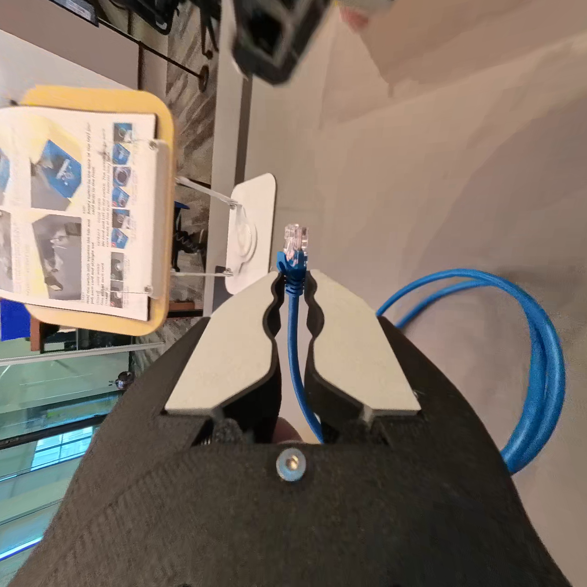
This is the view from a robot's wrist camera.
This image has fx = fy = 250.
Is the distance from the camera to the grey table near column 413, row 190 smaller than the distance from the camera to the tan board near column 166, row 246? yep
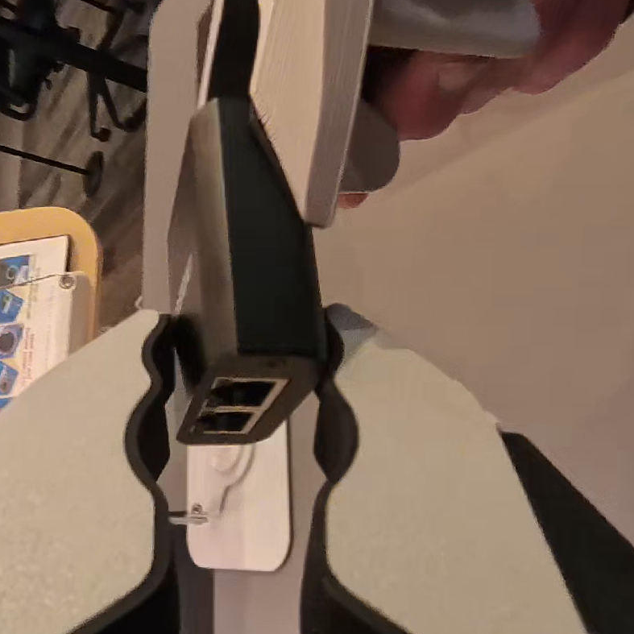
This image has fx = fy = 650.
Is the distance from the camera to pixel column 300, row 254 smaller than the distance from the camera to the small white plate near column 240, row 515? yep
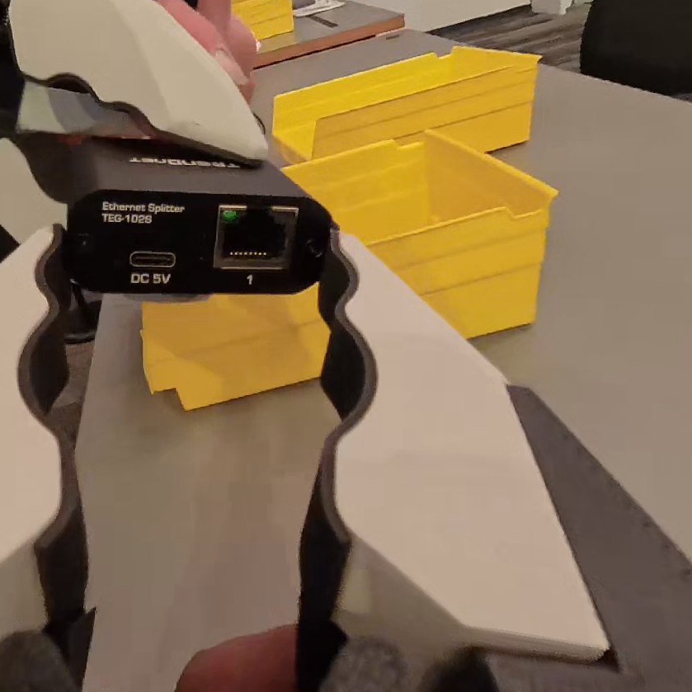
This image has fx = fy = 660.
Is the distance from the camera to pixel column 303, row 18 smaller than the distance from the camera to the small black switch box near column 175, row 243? nope
